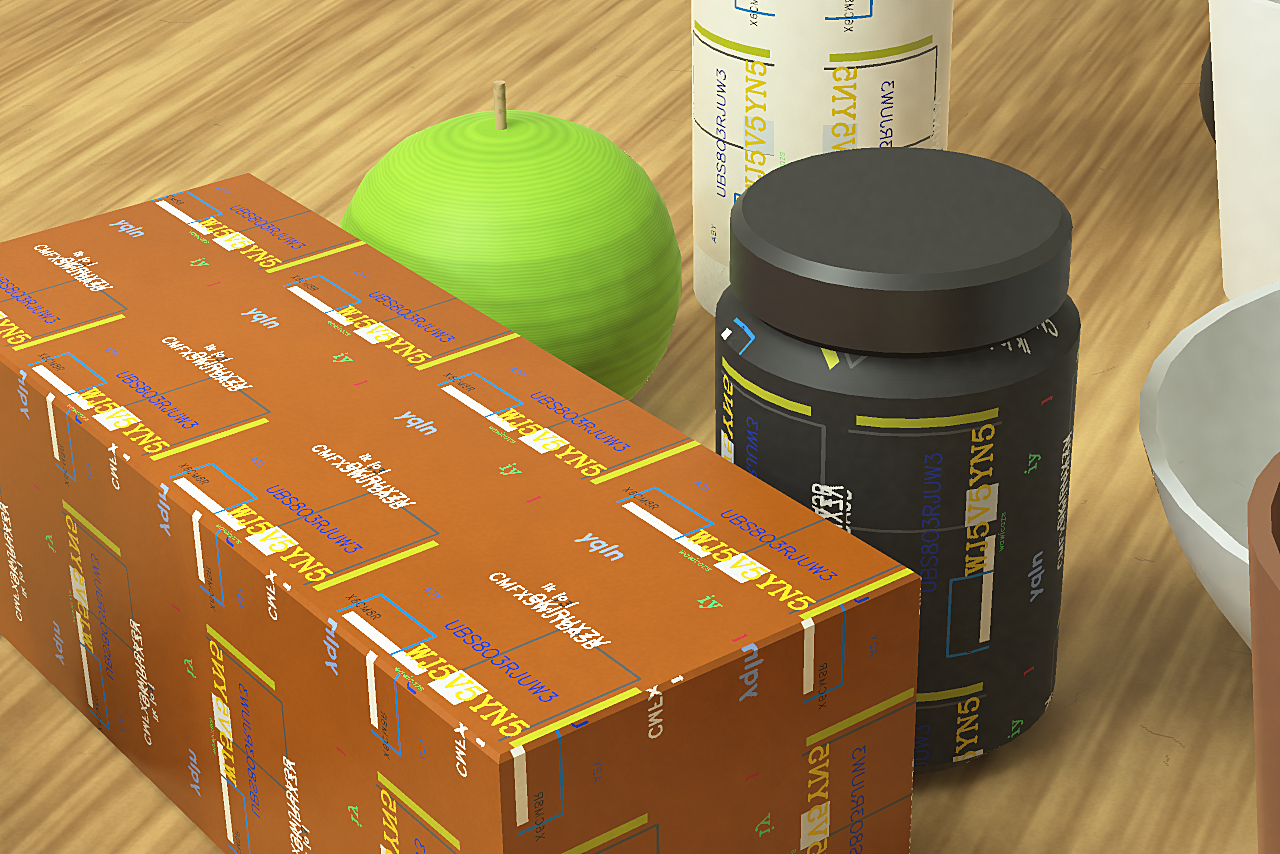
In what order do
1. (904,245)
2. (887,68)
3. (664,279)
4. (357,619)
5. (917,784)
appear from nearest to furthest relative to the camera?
(357,619), (904,245), (917,784), (664,279), (887,68)

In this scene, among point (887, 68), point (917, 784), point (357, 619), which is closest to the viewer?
point (357, 619)

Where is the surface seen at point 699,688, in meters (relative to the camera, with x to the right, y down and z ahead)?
(0.008, 0.037, 0.372)

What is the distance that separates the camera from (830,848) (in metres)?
0.405

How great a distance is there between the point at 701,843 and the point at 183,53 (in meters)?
0.471

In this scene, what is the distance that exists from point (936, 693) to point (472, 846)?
0.112 m

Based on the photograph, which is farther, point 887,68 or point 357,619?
point 887,68

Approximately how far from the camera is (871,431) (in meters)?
0.425

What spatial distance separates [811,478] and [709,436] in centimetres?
14.3

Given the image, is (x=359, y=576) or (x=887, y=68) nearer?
(x=359, y=576)

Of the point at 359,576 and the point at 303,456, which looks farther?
the point at 303,456

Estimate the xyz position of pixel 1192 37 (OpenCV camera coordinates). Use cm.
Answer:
(16.8, -11.8, 79.6)

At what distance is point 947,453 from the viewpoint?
16.81 inches

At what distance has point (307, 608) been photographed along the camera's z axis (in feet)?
1.274

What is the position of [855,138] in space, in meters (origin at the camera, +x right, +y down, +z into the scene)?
(0.049, -0.065, 0.593)

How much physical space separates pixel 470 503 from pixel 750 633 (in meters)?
0.058

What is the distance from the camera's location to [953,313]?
0.418 m

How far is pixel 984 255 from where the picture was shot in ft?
1.385

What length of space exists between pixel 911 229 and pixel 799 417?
3.6cm

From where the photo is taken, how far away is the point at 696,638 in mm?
378

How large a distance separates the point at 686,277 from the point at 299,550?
0.262 m

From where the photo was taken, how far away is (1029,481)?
17.25 inches

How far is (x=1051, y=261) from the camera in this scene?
0.426 meters
